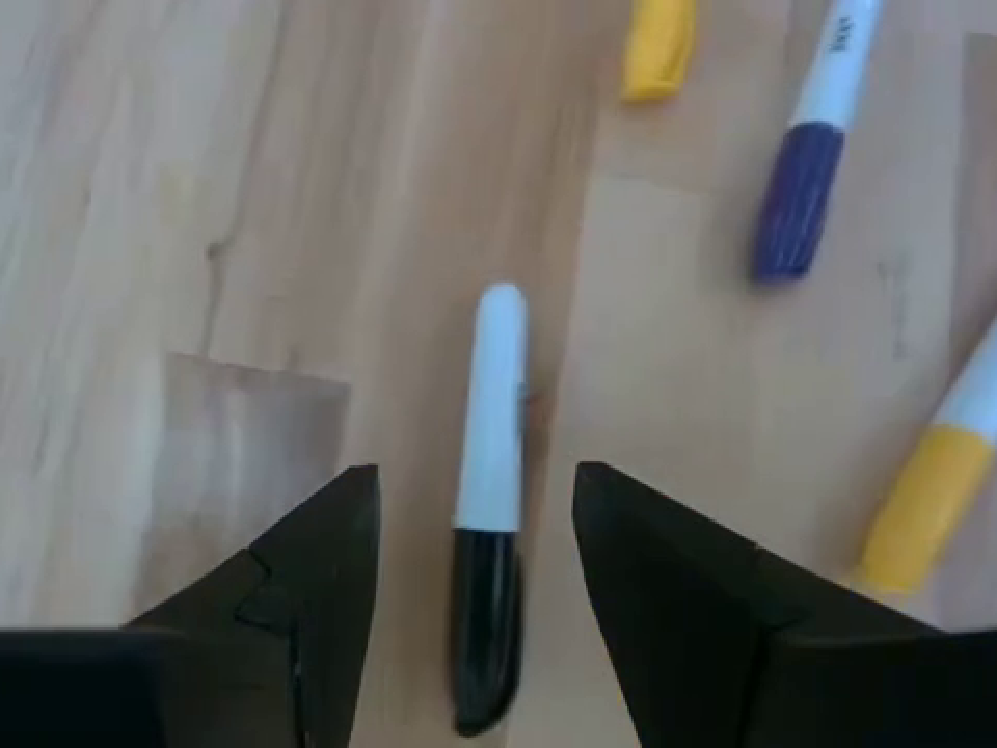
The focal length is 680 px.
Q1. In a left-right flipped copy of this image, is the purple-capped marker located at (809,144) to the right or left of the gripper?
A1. left

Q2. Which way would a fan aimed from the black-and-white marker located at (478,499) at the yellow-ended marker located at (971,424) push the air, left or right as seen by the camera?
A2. right

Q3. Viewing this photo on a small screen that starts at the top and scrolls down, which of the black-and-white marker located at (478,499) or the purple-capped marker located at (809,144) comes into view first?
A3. the purple-capped marker

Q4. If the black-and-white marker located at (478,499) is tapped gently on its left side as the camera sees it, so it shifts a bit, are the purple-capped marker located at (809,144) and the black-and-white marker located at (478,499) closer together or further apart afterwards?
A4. closer together

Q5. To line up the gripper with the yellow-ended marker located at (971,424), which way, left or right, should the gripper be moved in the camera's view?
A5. right

